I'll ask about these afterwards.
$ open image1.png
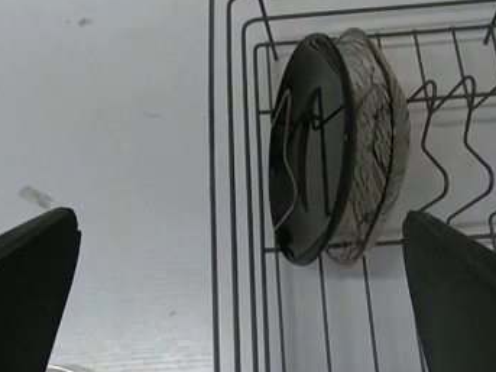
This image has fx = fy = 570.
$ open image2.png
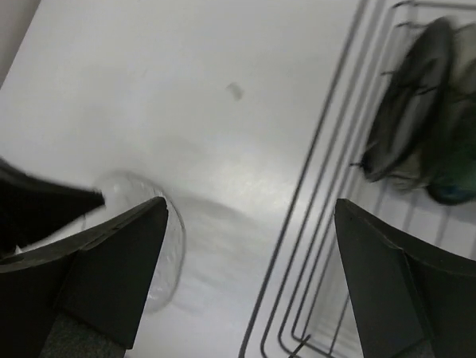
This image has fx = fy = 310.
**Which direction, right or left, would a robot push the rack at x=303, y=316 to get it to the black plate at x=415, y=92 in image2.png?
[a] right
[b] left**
[a] right

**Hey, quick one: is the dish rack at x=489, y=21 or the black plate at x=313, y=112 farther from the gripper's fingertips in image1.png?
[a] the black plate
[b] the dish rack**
[b] the dish rack

